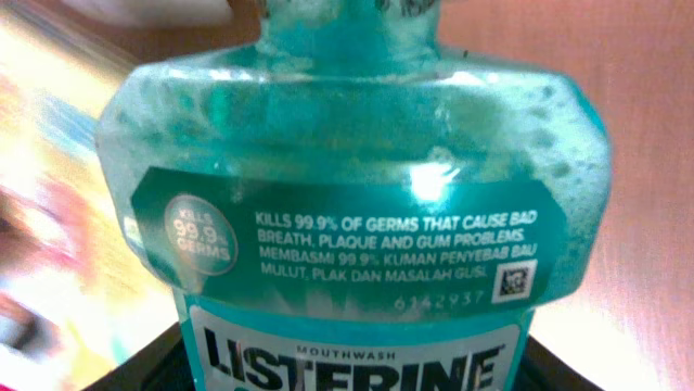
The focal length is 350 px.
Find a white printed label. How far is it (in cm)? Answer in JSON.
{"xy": [254, 360], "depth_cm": 5.2}
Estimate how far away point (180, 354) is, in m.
0.064
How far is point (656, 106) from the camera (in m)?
0.157
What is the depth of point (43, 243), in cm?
17.3
